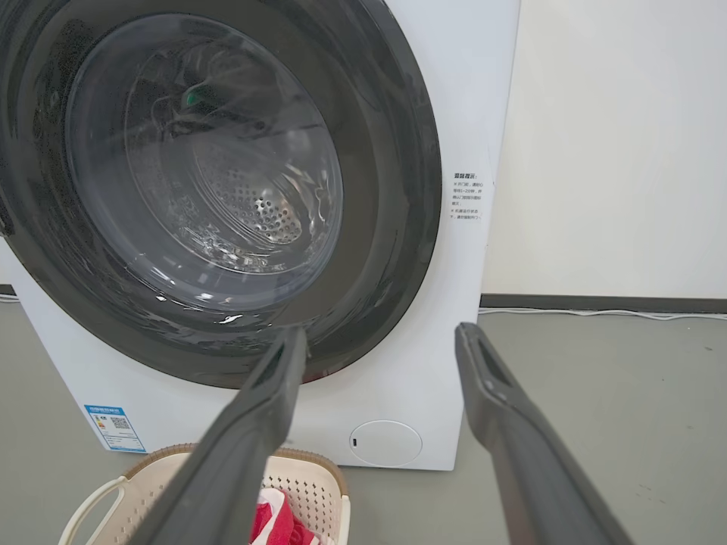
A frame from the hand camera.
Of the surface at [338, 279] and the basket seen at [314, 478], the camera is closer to the surface at [338, 279].
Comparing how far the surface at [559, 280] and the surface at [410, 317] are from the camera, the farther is the surface at [559, 280].
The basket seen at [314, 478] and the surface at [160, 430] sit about 282 mm from each other.
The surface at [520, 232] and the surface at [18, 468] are 1062 mm apart.
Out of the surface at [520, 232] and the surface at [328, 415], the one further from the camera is the surface at [520, 232].
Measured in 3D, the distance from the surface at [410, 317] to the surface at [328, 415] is 211 mm.
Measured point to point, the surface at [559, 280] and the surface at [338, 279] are 690 mm apart.
